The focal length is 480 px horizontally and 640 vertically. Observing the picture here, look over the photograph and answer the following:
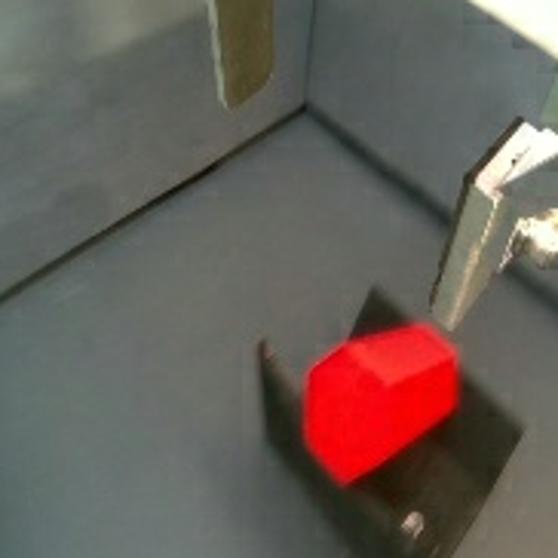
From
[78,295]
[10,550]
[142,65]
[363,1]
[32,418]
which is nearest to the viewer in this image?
[10,550]

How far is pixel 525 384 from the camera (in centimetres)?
33.3

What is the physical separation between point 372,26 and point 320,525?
369 millimetres

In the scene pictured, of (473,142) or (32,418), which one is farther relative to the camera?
(473,142)

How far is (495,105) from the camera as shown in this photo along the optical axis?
0.404 m

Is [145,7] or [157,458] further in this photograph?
[145,7]

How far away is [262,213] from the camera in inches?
17.37

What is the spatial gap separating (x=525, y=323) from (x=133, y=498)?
29.8cm

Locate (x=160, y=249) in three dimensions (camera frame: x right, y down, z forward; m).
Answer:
(-0.101, -0.019, 0.420)

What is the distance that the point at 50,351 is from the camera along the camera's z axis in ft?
1.199

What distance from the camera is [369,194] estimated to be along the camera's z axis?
17.73 inches

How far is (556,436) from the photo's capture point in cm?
31.0

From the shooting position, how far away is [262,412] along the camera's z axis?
0.330 metres

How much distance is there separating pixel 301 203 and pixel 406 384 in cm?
23.5

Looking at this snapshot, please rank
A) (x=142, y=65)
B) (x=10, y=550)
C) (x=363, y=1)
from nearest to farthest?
(x=10, y=550) < (x=142, y=65) < (x=363, y=1)

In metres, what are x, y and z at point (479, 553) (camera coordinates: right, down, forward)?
(0.117, 0.120, 0.273)

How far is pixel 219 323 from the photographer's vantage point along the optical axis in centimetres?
37.3

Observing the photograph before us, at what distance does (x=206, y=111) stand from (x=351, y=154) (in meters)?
0.146

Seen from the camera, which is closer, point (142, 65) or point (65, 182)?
point (65, 182)

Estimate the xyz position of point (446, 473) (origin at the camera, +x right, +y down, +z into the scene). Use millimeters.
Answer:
(104, 91, 293)

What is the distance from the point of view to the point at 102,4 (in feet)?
1.394

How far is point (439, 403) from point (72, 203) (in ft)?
1.041
